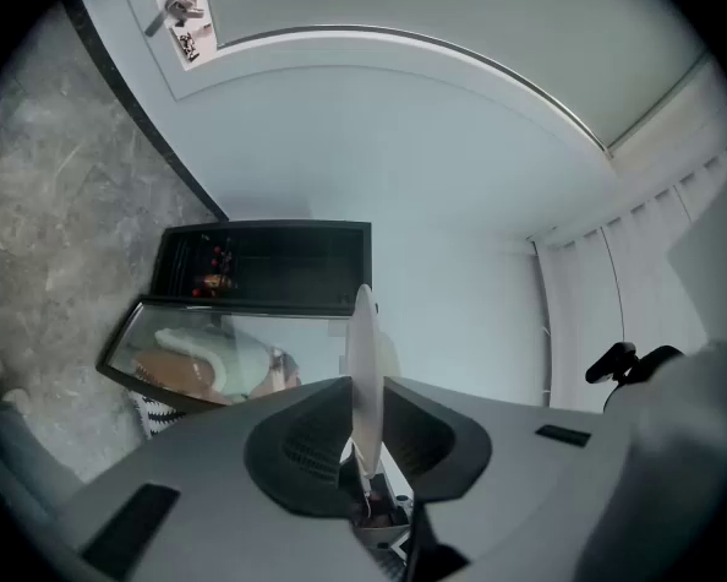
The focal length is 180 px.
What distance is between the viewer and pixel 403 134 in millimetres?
573

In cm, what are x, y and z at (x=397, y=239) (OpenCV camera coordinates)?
(22.3, -34.3, 118.9)

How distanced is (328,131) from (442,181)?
0.59m

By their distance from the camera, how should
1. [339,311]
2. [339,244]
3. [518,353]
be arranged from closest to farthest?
[339,311] < [339,244] < [518,353]

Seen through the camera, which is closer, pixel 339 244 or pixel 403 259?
pixel 339 244

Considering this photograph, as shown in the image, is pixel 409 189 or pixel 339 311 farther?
pixel 409 189

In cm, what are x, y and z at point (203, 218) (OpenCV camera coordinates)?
(-96.5, -42.9, 87.2)

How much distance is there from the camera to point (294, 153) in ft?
2.13

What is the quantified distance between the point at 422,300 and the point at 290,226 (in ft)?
2.85

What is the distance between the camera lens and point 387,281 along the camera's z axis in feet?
3.75

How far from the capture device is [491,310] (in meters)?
1.17

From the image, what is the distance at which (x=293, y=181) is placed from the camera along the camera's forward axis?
809mm

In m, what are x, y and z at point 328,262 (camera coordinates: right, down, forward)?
(-0.182, -0.146, 0.944)

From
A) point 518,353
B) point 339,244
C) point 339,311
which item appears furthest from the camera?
point 518,353

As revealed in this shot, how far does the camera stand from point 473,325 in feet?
3.74

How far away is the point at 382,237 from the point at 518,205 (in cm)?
92.8

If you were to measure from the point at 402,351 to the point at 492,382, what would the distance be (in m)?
0.75

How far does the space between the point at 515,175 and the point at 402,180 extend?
2.001 feet

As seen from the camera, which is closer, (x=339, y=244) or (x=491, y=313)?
(x=339, y=244)

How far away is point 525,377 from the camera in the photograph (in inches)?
43.76

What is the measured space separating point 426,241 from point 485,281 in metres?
0.53

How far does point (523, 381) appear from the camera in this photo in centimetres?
110.6

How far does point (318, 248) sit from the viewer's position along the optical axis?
2.742ft
